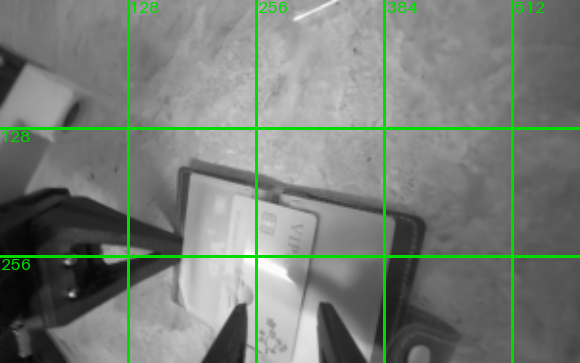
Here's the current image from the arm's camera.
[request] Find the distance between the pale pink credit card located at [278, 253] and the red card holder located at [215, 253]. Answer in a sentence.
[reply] A straight line from the pale pink credit card located at [278, 253] to the red card holder located at [215, 253] would be 4.9 cm long.
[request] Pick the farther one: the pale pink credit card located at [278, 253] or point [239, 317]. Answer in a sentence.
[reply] Between the pale pink credit card located at [278, 253] and point [239, 317], the object deeper in the scene is the pale pink credit card located at [278, 253].
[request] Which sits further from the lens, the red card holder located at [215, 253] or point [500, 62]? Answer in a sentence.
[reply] Ranking point [500, 62] and the red card holder located at [215, 253] by depth, the farther comes out as the red card holder located at [215, 253].
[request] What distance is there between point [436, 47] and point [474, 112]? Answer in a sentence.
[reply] The distance of point [436, 47] from point [474, 112] is about 3.3 cm.
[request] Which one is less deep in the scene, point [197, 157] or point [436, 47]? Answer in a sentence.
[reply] Of point [197, 157] and point [436, 47], the lower depth value goes to point [436, 47].
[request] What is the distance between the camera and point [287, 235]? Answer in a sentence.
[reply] The distance from the camera to point [287, 235] is 12.0 cm.
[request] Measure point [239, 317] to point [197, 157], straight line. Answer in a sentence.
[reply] The 3D distance between point [239, 317] and point [197, 157] comes to 11.9 cm.
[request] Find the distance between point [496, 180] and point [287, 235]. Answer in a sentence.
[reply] Point [287, 235] lies at a distance from point [496, 180] of about 9.7 cm.
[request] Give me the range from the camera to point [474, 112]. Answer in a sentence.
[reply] Point [474, 112] sits 9.8 cm from the camera.
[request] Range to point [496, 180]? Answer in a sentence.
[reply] The depth of point [496, 180] is 9.4 cm.
